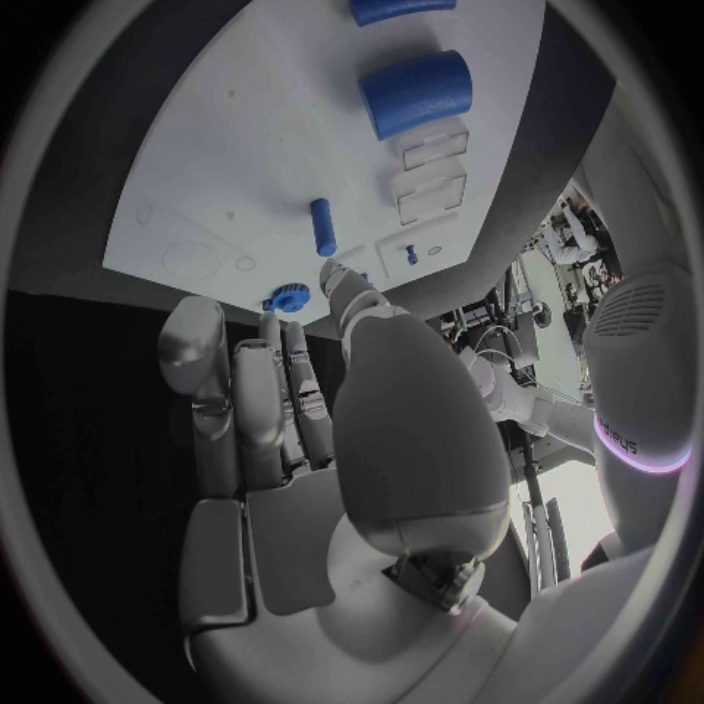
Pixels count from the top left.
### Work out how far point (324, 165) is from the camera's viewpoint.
About 117 mm

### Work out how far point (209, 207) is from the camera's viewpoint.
About 108 mm

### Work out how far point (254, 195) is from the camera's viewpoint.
About 118 mm

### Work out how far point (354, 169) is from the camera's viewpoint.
About 133 mm

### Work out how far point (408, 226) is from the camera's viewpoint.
About 215 mm

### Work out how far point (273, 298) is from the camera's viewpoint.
About 272 mm

